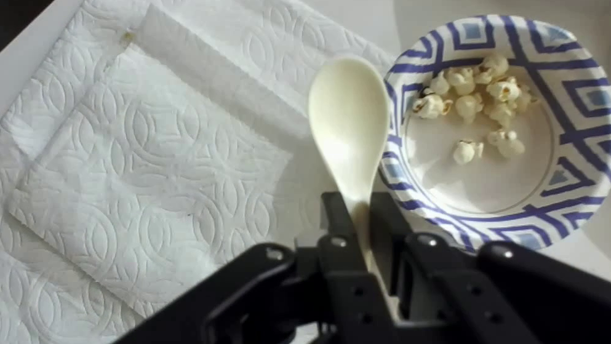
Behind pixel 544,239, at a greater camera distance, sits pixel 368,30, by 0.050 metres.
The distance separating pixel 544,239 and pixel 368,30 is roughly 0.177 metres.
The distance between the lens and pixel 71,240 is 0.304 metres.
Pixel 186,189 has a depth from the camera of 0.310 metres.
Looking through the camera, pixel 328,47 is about 0.322 metres away.
